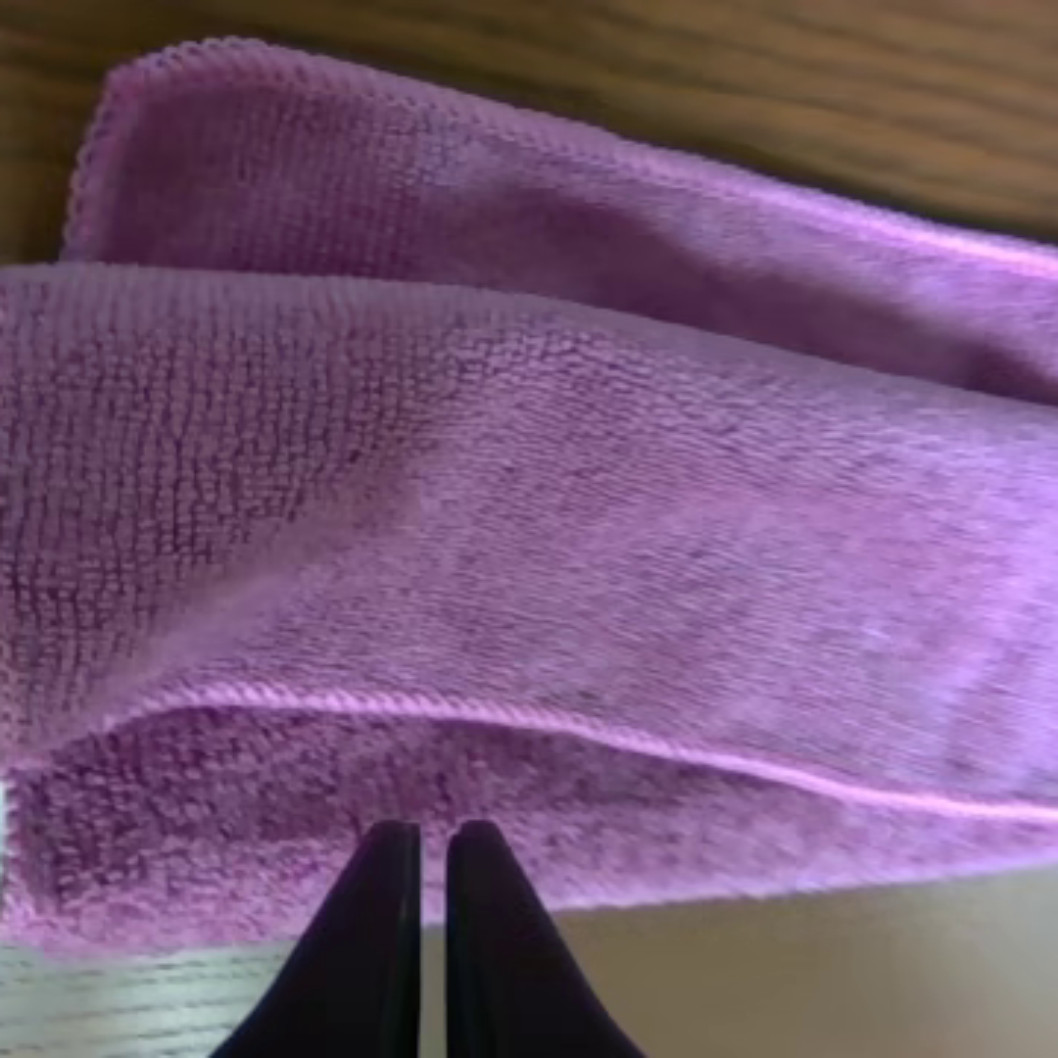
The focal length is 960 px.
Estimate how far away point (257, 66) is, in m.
0.12
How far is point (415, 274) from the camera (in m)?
0.14
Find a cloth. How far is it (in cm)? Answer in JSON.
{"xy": [671, 512], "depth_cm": 14.7}
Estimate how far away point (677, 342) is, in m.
0.14
